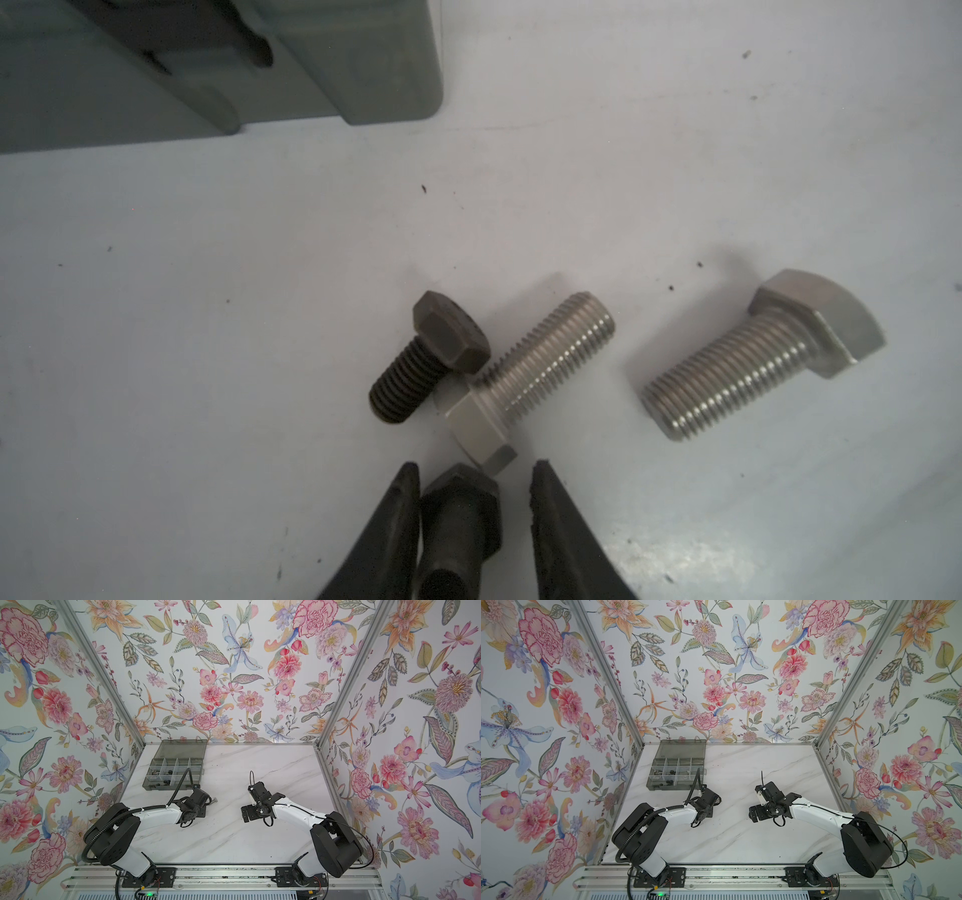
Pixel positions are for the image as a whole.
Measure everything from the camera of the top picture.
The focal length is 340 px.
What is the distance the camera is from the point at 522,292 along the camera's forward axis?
0.10 meters

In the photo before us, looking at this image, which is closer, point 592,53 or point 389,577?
point 389,577

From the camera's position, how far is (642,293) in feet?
0.33

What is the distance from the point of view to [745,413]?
0.10 m

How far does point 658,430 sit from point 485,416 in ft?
0.18

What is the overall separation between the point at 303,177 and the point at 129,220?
0.06m

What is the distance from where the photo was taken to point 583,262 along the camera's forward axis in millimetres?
104

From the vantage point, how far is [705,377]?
0.09 meters

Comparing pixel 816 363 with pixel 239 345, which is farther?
pixel 239 345

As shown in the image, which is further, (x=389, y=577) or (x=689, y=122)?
(x=689, y=122)

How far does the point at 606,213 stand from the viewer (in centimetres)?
10.5

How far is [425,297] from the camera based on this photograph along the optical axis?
0.302ft

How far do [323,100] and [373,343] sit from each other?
0.230 ft

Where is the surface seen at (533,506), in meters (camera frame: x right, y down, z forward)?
(0.016, 0.054, 0.091)

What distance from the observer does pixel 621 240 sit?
4.08 inches

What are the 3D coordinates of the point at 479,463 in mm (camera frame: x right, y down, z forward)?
(1, 38, 79)

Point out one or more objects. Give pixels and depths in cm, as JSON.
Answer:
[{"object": "silver bolt", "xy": [542, 369], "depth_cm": 8.7}, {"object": "black bolt", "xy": [462, 519], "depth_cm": 8.3}]

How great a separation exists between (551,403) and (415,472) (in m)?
0.04
